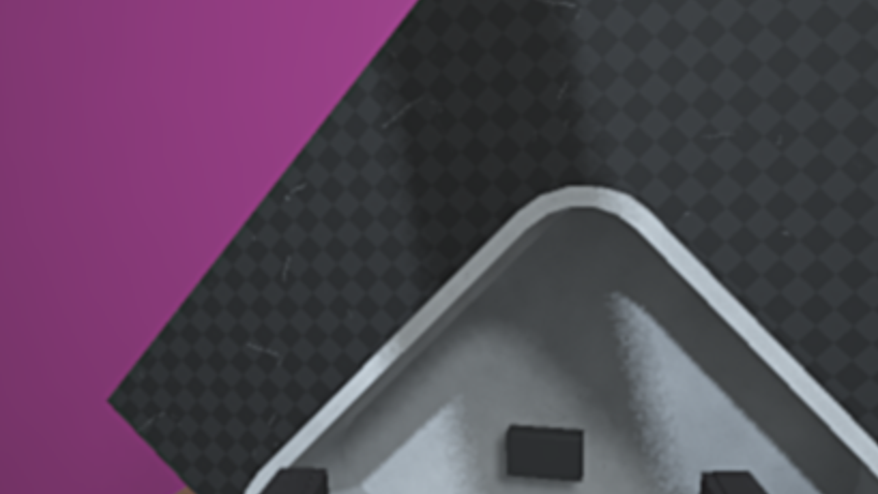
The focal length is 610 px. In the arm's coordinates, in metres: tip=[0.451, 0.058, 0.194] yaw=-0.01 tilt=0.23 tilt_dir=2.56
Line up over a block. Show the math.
Block: pixel (546, 452)
Where the gripper would land: (580, 329)
Error right in the picture ≈ -0.013 m
Error up in the picture ≈ -0.055 m
Picture right, in the arm's axes = (cos(yaw), sin(yaw)) = (cos(-0.01), sin(-0.01)) = (1.000, -0.010)
Picture up, in the arm's axes = (-sin(yaw), cos(yaw)) = (0.010, 1.000)
Move = error right · picture right + error up · picture up = -0.013 · (1.000, -0.010) + (-0.055) · (0.010, 1.000) = (-0.014, -0.055) m
Target = tip + move = (0.451, 0.058) + (-0.014, -0.055) = (0.437, 0.003) m
Length of the move = √((-0.014)² + (-0.055)²) = 0.057 m
Already lined up (within 0.02 m)? 0.057 ≥ 0.02, so no
